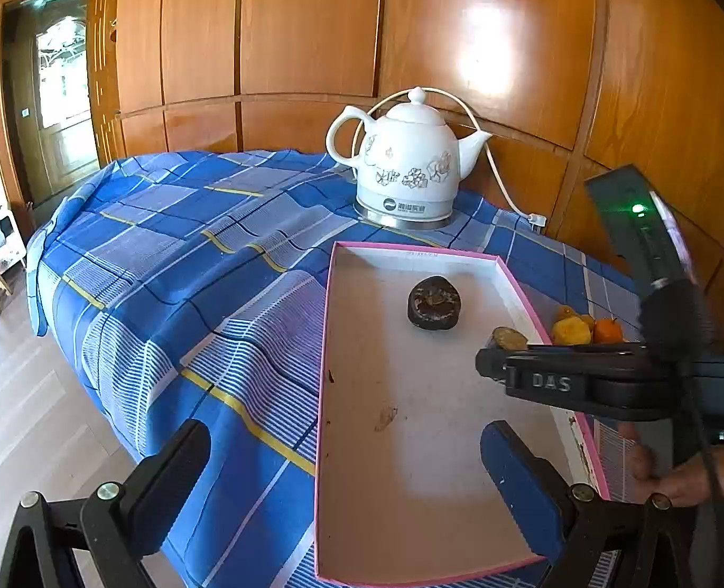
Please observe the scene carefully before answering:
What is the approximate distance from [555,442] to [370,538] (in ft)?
0.508

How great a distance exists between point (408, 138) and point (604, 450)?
0.406 meters

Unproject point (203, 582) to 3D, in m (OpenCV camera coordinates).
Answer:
(-0.088, 0.160, 0.110)

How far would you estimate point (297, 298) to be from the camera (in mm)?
286

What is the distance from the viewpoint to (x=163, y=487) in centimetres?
6.4

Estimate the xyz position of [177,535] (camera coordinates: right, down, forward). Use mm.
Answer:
(-110, 143, 131)

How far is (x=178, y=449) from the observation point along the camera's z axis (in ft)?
0.255

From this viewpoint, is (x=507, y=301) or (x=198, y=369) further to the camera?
(x=507, y=301)

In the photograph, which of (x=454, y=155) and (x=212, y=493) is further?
(x=454, y=155)

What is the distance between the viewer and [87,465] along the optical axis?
0.540 m

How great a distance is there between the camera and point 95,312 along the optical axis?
264 mm

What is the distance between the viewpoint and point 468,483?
0.173 m

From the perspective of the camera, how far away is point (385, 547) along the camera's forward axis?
0.456 feet

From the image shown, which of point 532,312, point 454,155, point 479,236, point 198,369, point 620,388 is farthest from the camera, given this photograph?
point 479,236

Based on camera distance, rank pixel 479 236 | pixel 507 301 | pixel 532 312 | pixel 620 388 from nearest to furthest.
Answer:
pixel 620 388 < pixel 532 312 < pixel 507 301 < pixel 479 236

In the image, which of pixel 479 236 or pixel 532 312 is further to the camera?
pixel 479 236

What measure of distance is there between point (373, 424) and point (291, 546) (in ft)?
0.321

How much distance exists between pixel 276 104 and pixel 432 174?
0.482 meters

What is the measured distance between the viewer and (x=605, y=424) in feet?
0.705

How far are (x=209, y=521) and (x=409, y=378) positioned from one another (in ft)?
0.567

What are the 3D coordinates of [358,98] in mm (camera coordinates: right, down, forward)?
(-3, -398, 572)

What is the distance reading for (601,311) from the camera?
0.352 meters

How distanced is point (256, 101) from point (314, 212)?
1.519 ft
